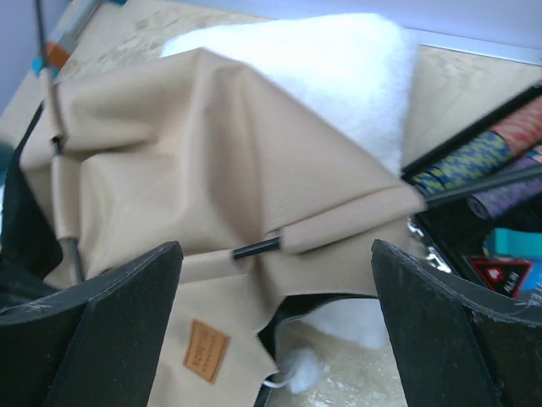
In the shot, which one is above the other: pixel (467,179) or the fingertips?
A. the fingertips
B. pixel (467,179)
B
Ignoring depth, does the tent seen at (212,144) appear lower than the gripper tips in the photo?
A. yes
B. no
B
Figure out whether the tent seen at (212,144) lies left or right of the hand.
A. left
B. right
A
